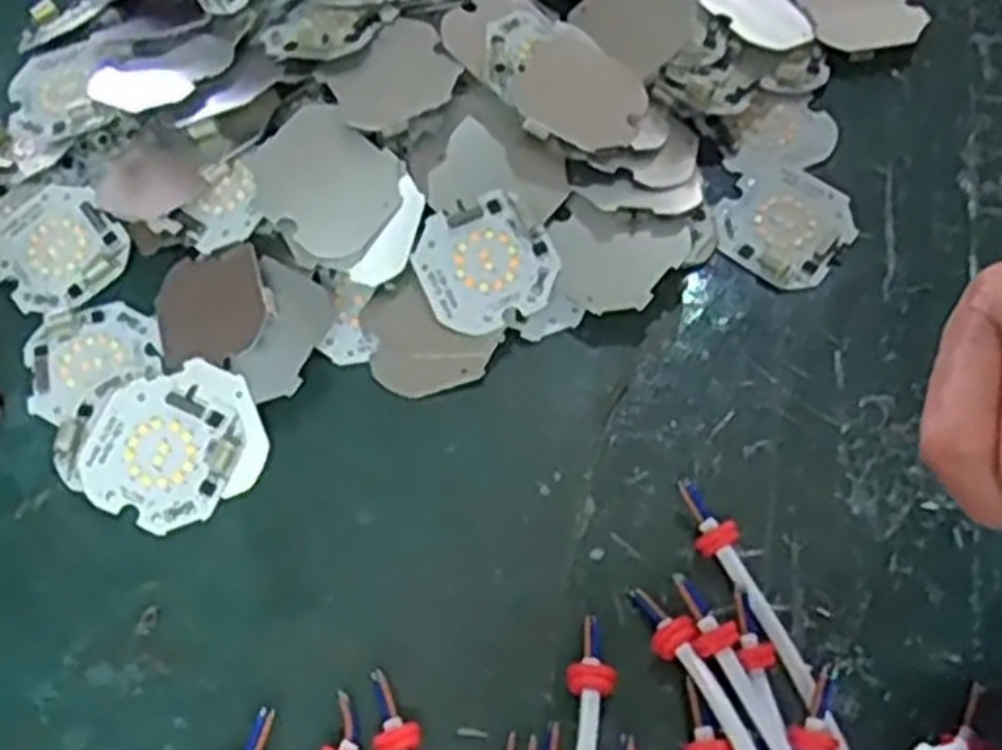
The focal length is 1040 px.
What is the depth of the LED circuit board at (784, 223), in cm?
38.0
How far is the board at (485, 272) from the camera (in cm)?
36.3
